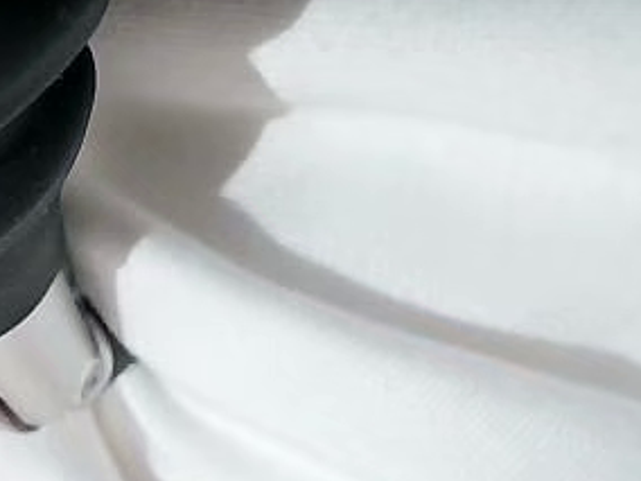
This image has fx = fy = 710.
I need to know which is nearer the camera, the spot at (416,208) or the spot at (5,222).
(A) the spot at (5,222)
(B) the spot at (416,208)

(A) the spot at (5,222)

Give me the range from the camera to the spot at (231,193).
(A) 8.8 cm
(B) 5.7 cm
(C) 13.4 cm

(A) 8.8 cm

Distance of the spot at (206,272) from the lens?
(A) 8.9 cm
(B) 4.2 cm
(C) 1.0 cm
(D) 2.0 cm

(A) 8.9 cm

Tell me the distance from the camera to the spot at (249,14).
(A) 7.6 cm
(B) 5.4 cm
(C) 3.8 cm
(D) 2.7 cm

(A) 7.6 cm

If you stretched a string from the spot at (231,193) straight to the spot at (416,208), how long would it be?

2.1 cm.

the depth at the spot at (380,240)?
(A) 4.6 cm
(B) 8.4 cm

(B) 8.4 cm

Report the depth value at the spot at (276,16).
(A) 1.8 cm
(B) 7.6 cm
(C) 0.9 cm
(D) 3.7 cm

(B) 7.6 cm

